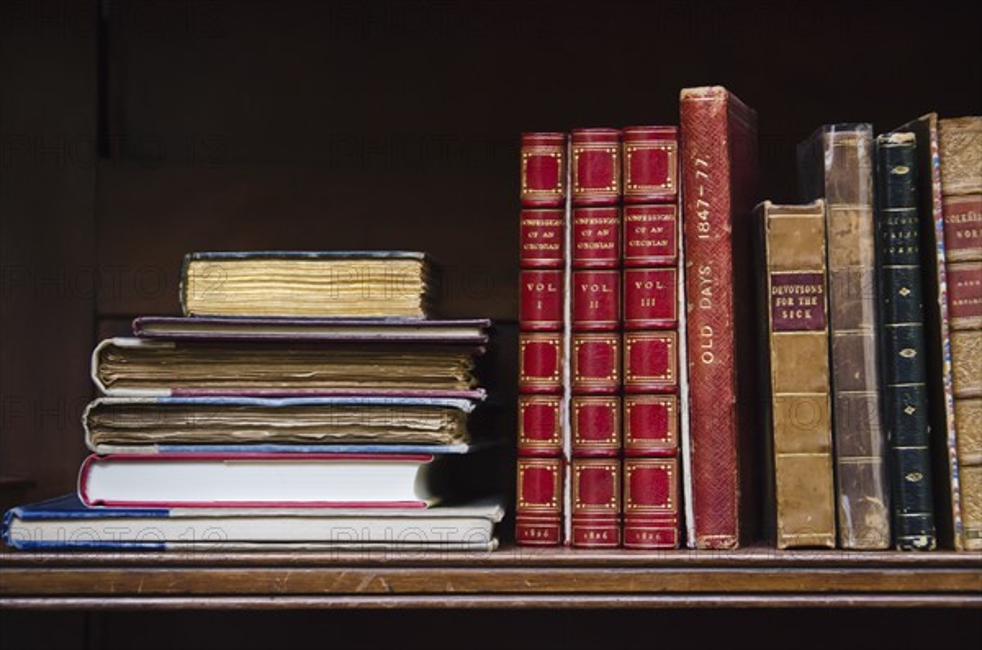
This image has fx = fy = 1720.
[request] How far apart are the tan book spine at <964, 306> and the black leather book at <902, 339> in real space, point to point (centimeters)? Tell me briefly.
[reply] It comes to 3.3 cm.
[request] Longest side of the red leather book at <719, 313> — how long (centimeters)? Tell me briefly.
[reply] Roughly 22.4 cm at its longest.
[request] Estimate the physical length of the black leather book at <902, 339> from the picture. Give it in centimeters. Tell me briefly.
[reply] 20.1 cm.
